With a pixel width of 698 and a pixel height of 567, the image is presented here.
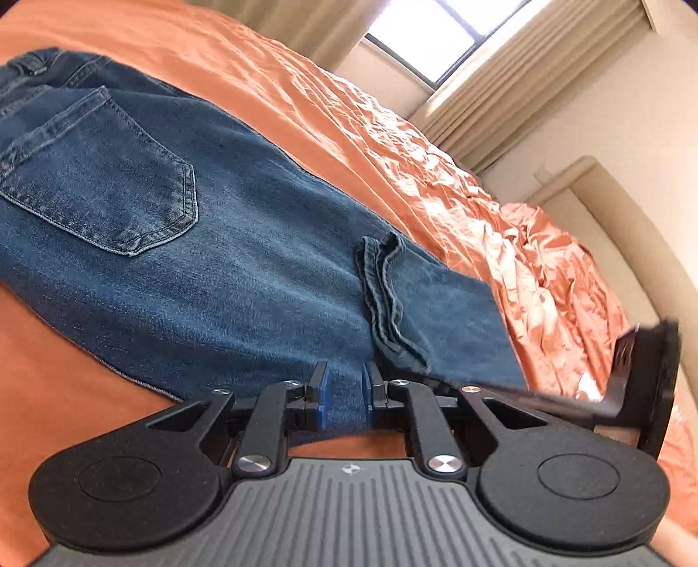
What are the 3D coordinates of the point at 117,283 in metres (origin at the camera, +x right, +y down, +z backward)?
(-0.118, -0.004, -0.135)

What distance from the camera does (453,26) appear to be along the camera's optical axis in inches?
49.86

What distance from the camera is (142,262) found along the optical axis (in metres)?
0.15

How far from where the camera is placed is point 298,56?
26.58 inches

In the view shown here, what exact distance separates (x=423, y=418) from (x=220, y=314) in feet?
0.44

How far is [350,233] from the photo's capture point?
0.31m

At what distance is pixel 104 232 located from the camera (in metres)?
0.14

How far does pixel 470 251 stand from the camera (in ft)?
1.76

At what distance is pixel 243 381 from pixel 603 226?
167.5 centimetres

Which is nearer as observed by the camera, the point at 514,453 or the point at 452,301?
the point at 514,453

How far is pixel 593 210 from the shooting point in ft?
4.10

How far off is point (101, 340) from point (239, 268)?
0.10 metres

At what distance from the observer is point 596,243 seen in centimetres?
119.1

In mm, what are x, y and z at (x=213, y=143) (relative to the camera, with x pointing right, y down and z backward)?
(-119, -129, -245)

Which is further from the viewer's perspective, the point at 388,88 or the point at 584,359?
the point at 388,88

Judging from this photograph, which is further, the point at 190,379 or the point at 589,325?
the point at 589,325

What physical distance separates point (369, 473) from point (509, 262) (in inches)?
29.03
